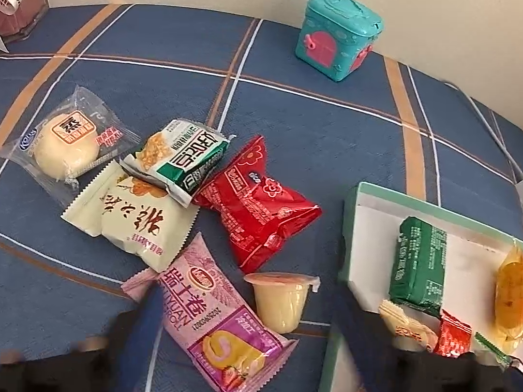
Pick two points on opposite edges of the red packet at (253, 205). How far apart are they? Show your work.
Physical size: about 6.8 cm
Opposite edges: (223, 167), (284, 243)
Size in pixels = sqrt((284 - 223)^2 + (243 - 167)^2) = 97 px
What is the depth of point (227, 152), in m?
0.245
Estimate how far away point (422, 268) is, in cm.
19.8
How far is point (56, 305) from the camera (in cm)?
17.5
